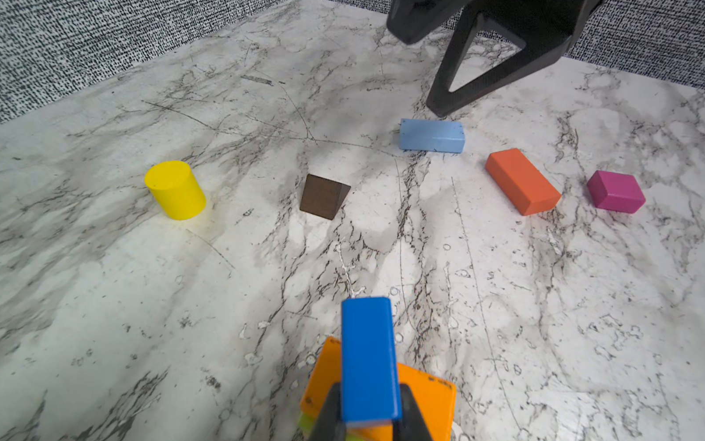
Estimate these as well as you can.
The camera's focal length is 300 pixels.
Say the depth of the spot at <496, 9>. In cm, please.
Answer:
17.6cm
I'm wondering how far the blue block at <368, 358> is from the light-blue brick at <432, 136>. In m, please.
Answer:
0.234m
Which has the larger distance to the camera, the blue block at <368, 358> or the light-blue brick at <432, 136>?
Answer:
The light-blue brick
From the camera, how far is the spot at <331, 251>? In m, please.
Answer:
0.212m
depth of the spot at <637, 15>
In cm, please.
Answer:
41.1cm
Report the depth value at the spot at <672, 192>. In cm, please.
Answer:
24.9cm
